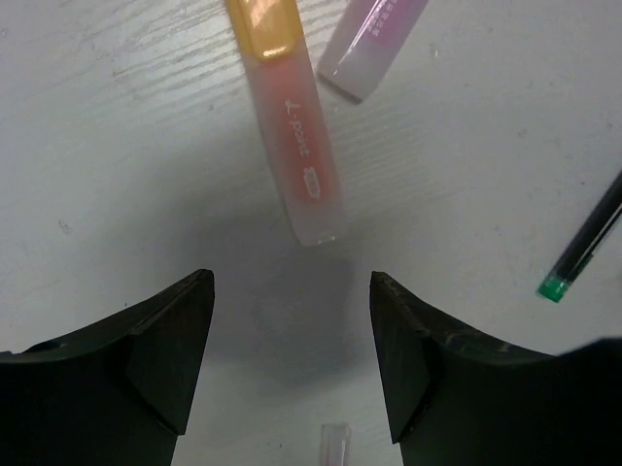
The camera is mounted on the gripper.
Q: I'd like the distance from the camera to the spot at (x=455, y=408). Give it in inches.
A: 2.5
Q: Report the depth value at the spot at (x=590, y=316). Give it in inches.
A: 8.0
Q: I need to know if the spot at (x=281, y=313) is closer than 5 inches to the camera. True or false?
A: false
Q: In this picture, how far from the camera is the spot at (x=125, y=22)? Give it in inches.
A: 5.3
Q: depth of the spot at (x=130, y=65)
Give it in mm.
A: 139
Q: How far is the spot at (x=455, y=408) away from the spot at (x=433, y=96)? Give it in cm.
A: 12.9
